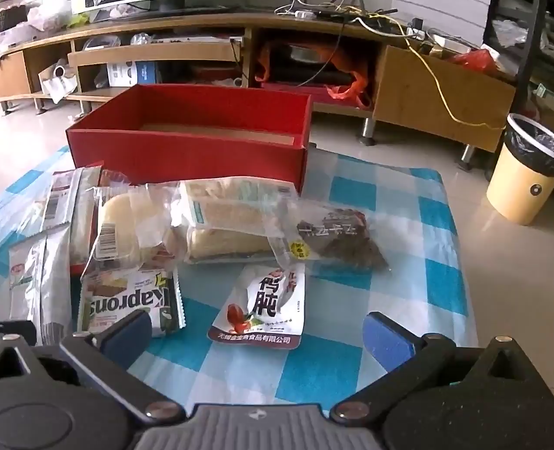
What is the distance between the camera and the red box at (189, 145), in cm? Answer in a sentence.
The camera sees the red box at (189, 145) at a depth of 30.9cm.

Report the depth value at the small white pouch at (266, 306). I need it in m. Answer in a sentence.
The camera is separated from the small white pouch at (266, 306) by 0.235m.

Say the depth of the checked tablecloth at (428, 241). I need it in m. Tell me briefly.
The depth of the checked tablecloth at (428, 241) is 0.318m.

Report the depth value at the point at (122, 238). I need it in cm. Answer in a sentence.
From the viewpoint of this photo, the point at (122, 238) is 22.4cm away.

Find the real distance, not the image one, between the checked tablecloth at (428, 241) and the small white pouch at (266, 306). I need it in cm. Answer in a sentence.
The vector from the checked tablecloth at (428, 241) to the small white pouch at (266, 306) has a length of 19.3cm.

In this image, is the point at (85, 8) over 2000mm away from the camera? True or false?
False.

